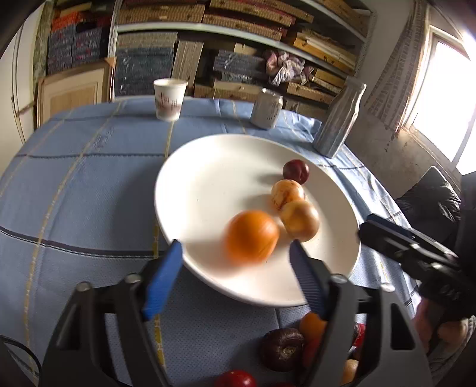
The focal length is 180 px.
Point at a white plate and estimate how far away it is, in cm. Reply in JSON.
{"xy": [214, 178], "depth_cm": 23.6}
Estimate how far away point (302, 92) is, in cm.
107.5
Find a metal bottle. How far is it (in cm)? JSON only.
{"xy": [342, 112], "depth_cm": 32.7}
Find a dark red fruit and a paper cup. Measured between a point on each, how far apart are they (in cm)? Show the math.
Dark red fruit: pixel (294, 170), depth ≈ 24.5 cm
Paper cup: pixel (169, 90), depth ≈ 29.3 cm
Offset across the image ≈ 26.8 cm
Depth offset = 29.3 - 24.5 = 4.8 cm
Total distance = sqrt(offset across the image^2 + depth offset^2) = sqrt(26.8^2 + 4.8^2) = 27.2 cm
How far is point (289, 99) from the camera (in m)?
1.149
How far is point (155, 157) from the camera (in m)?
0.252
